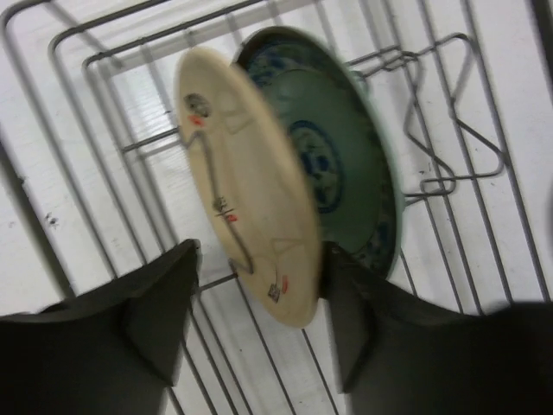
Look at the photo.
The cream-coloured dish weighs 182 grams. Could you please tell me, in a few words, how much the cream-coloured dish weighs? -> 182 grams
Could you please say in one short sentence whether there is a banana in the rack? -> No, there is no banana in the rack.
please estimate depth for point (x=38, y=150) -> about 0.244 meters
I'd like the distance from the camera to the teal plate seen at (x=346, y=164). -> about 0.160 meters
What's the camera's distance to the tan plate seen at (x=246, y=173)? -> about 0.156 meters
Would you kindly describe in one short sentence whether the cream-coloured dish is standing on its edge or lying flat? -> The cream-coloured dish is standing on its edge.
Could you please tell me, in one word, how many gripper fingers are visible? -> Two
